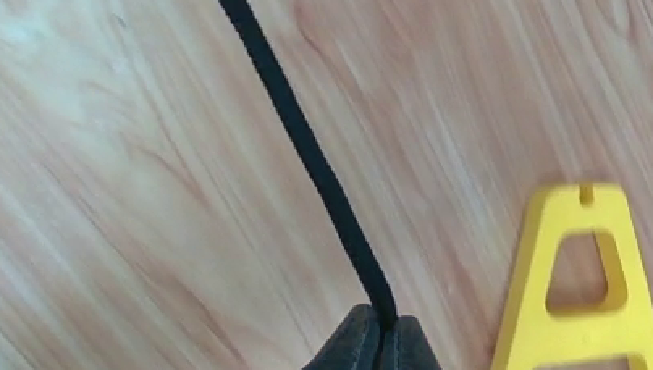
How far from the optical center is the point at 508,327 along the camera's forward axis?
0.265 meters

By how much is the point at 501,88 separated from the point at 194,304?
141 mm

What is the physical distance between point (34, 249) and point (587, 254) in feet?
0.693

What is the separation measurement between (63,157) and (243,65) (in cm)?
6.7

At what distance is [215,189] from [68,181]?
48 mm

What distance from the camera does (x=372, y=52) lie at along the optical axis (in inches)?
10.04

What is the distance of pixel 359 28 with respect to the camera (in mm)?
253

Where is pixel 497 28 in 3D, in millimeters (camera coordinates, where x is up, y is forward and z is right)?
(59, 260, 64)

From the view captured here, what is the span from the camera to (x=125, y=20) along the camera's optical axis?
0.241 m

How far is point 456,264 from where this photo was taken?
27.3 cm

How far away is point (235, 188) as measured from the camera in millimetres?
255

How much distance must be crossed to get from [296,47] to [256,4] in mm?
19

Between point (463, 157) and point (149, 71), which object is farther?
point (463, 157)

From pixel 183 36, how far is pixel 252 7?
0.025 m

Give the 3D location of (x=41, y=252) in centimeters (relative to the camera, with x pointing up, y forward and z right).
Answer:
(-2.4, 24.9, -9.7)

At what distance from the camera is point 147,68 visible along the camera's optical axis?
245 mm

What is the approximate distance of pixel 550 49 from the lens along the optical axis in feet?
0.868

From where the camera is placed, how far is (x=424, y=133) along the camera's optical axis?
0.862 ft

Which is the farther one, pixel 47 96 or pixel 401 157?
pixel 401 157

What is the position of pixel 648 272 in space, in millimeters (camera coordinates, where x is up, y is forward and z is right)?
(-38, 288, 142)
